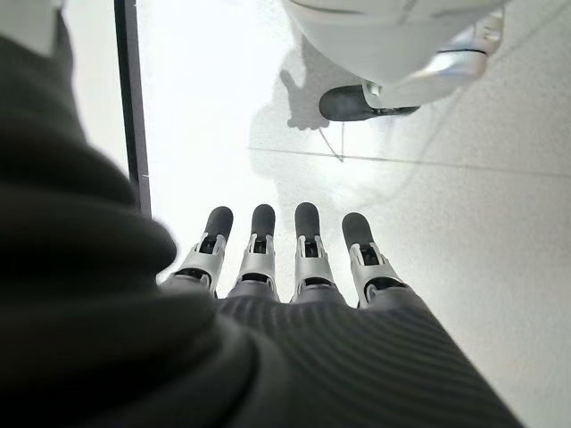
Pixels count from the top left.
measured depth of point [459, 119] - 49 cm
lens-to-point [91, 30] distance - 44 cm
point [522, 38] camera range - 44 cm
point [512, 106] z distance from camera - 46 cm
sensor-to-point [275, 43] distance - 53 cm
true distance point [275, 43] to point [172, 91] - 25 cm
